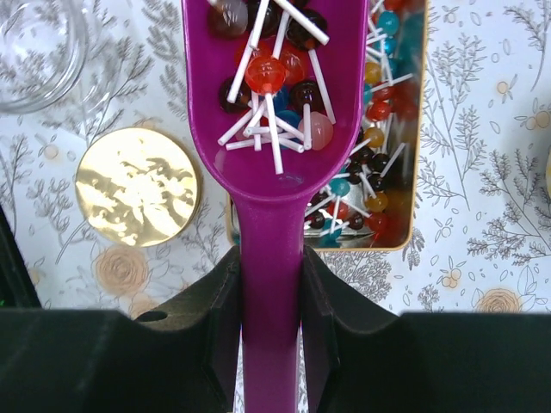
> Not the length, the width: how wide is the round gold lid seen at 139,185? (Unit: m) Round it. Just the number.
0.08
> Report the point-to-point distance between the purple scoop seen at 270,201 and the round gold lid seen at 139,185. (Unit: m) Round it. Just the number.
0.15
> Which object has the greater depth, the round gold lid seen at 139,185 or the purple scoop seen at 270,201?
round gold lid
